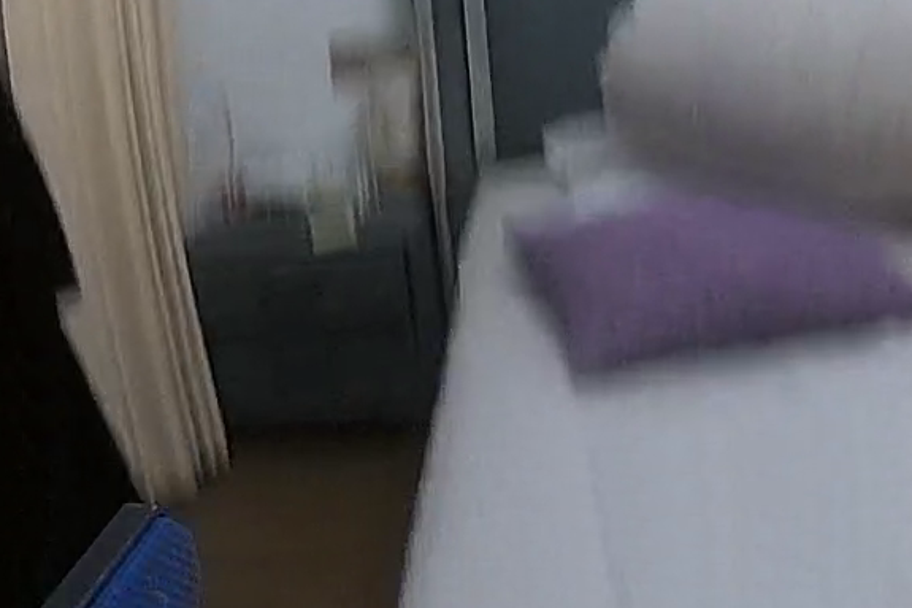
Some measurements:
Q: Which direction, left or right, would you tug the purple pillow seen at <666, 275> to get it farther from the middle of the image?
A: right
Q: If a short strip of tape had to go all the way around its width, which is it less likely to reach around, the large white pillow seen at <843, 53> or the purple pillow seen at <666, 275>?
A: the large white pillow
